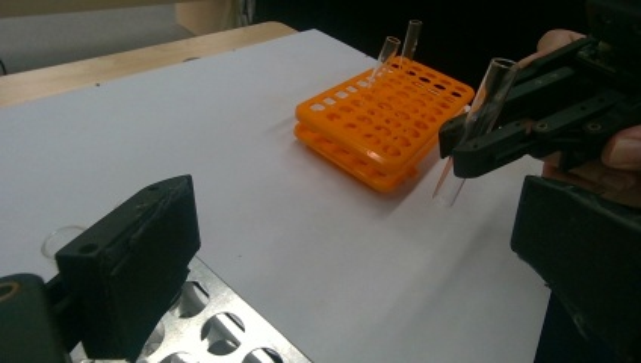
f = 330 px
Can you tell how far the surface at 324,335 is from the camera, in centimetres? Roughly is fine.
23 centimetres
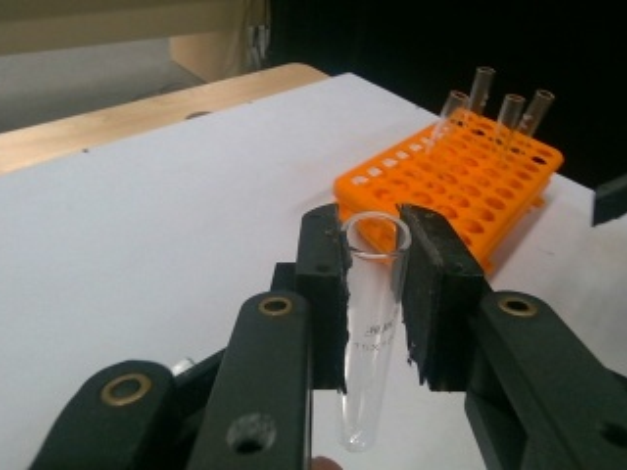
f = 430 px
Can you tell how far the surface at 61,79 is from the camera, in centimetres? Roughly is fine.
186 centimetres
